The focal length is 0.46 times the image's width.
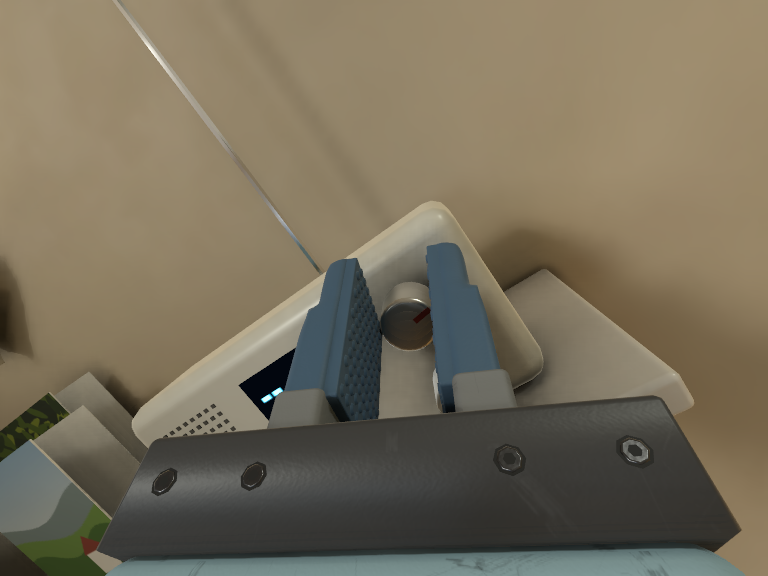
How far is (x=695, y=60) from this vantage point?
0.721ft

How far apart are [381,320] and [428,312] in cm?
1.8

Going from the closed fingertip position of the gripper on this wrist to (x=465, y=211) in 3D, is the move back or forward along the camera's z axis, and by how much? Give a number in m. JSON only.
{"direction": "forward", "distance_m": 0.129}

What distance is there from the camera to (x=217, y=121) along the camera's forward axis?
10.28 inches

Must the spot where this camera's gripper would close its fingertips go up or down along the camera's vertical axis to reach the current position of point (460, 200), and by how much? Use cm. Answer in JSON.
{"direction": "up", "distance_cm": 6.3}

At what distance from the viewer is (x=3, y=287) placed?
32.2 centimetres

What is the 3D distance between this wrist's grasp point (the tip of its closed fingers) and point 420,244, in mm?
26

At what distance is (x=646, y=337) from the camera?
27.1cm

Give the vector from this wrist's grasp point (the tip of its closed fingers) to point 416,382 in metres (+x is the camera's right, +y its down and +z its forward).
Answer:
(0.008, 0.040, 0.033)

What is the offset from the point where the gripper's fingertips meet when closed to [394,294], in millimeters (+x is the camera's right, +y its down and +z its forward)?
(-2, 1, 10)

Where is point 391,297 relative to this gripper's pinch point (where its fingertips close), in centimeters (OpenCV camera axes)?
(-0.4, 0.2, 1.0)

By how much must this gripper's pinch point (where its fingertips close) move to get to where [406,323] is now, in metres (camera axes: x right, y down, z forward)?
(0.002, 0.011, 0.004)

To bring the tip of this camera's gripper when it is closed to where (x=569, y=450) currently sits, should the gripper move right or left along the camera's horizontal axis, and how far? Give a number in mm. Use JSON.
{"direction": "right", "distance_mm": 22}

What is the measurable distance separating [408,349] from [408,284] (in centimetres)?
2.6

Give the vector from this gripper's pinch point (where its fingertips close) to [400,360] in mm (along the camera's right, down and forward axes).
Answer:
(1, 30, 31)

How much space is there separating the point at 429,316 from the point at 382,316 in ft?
0.057

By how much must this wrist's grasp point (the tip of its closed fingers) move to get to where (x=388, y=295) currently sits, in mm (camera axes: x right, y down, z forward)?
(-5, 1, 16)

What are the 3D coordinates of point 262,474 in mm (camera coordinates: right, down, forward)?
(-21, 32, 64)

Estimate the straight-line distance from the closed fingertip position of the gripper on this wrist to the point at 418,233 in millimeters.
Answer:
29

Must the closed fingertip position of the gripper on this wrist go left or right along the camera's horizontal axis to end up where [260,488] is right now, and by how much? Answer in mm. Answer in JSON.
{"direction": "left", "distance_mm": 27}
